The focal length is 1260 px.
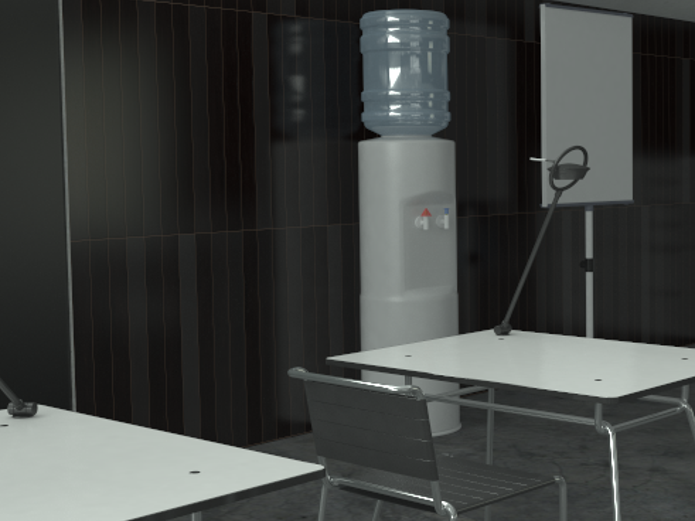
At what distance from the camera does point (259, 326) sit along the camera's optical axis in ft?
17.0

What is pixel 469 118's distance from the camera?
6.03m

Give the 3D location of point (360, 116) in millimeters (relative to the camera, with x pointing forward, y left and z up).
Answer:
(5526, -58, 631)

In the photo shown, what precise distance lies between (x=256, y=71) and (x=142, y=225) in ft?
2.69

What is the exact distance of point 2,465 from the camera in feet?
7.25

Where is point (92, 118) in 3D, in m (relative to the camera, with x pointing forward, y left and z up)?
(4.61, 0.90, 0.51)

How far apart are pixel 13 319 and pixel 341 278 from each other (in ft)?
4.99

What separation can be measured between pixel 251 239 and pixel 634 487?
5.99ft

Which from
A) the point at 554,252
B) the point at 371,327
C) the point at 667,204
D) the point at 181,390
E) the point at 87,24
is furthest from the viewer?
the point at 667,204

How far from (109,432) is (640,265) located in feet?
16.9

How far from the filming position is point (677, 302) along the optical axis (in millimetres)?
7437

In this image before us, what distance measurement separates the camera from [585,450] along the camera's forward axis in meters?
4.93

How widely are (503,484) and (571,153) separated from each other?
332 centimetres

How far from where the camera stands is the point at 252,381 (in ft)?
17.0

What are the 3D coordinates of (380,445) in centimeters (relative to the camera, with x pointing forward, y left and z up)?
(275, -7, -40)

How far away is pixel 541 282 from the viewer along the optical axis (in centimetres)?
649

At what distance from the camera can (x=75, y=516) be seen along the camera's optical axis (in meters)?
1.88

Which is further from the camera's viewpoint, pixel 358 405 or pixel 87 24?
pixel 87 24

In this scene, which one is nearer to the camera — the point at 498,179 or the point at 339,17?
the point at 339,17

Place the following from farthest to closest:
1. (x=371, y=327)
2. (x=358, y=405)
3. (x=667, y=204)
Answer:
(x=667, y=204)
(x=371, y=327)
(x=358, y=405)

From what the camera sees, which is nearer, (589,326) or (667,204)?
(589,326)

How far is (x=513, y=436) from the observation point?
17.1ft

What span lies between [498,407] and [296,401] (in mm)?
2368
